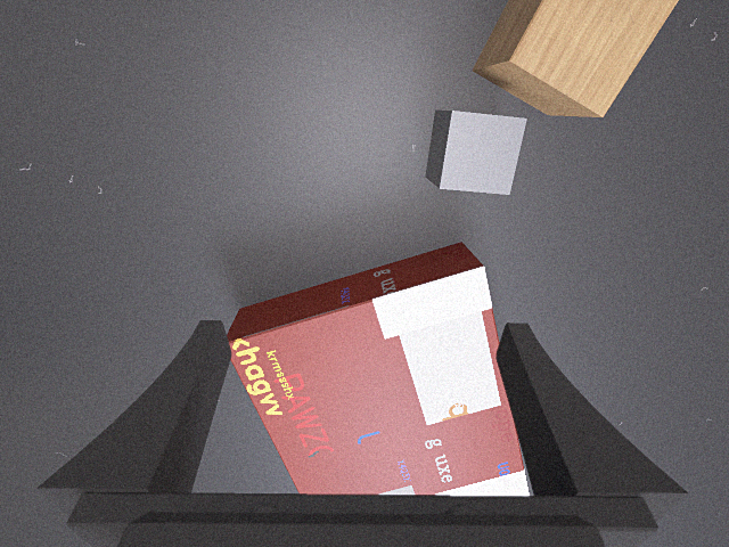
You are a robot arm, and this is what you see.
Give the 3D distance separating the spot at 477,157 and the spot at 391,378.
11.2 cm
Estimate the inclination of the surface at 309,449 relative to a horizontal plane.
0 deg
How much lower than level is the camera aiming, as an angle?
68 deg
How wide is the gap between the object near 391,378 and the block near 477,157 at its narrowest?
3.2 cm
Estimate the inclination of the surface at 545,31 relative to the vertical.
90 deg
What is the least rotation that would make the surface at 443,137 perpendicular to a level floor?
1 deg
